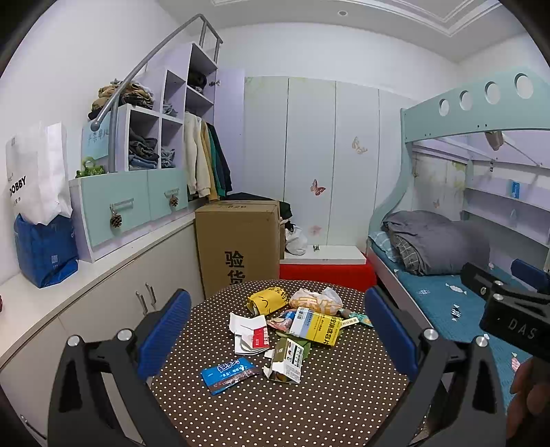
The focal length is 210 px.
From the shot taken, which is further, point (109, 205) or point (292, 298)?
point (109, 205)

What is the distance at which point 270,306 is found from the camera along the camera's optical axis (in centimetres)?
47.4

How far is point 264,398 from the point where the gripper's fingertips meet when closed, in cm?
26.4

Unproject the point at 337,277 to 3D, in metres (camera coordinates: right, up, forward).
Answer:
(0.462, -0.366, 1.524)

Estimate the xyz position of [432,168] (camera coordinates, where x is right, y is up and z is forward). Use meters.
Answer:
(1.482, 0.576, 1.531)

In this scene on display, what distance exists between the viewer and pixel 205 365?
310 millimetres

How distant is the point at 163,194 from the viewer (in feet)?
3.156

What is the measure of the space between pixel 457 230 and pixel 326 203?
1.128 meters

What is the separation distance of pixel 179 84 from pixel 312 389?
61.97 inches

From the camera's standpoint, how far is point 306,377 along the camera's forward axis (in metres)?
0.295

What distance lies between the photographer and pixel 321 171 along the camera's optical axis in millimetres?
1682

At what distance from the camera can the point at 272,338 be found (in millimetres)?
397

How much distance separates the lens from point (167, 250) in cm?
87.7

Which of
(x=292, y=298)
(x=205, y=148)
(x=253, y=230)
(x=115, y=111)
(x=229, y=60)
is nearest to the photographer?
(x=292, y=298)

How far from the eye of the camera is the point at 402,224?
1.463 metres

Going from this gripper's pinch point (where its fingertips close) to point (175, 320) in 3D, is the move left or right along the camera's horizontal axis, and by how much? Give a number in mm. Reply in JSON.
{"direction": "left", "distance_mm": 50}

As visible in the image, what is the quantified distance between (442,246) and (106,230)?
181.3cm

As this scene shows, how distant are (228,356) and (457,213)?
93.80 inches

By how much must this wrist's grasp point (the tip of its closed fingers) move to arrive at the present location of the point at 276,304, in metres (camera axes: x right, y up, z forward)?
(0.001, -0.145, 0.354)

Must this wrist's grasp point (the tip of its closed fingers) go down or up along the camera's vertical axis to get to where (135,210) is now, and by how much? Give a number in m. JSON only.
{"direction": "up", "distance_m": 0.115}

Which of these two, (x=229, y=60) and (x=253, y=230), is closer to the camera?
(x=253, y=230)

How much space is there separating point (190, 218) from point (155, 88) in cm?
79.9

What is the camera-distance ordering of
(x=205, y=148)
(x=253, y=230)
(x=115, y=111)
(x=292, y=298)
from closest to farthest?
1. (x=292, y=298)
2. (x=115, y=111)
3. (x=253, y=230)
4. (x=205, y=148)

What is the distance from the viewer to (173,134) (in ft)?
3.646

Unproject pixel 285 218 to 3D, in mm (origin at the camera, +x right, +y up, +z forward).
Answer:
(74, 83, 1619)

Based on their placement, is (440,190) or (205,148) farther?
(440,190)

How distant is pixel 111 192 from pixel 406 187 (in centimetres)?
206.3
